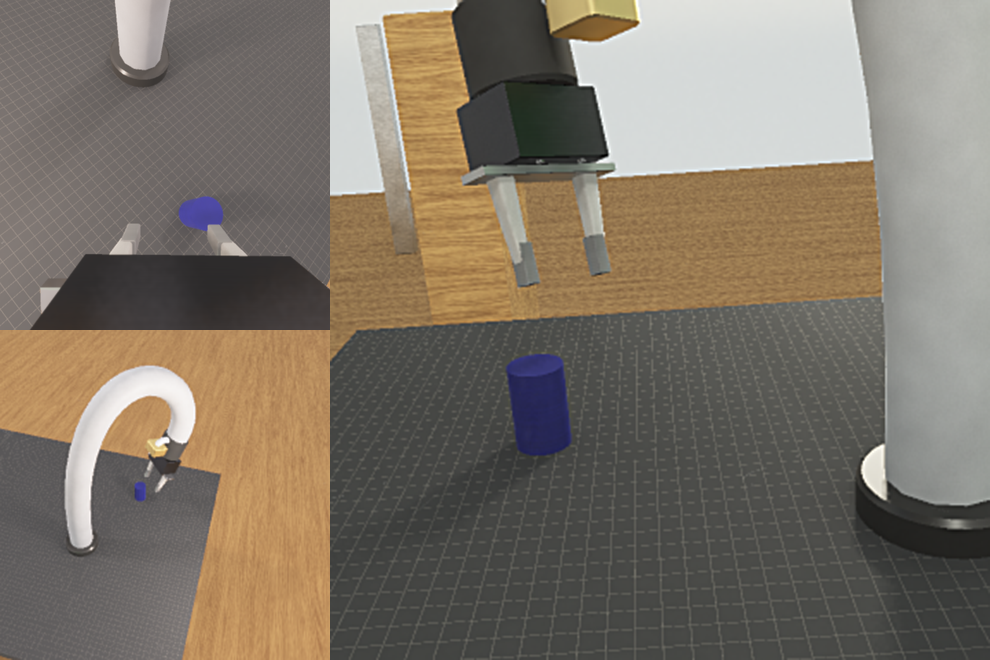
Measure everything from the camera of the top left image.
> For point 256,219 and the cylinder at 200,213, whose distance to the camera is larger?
point 256,219
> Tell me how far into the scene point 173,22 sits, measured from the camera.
324 millimeters
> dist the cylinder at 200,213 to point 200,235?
63 millimeters
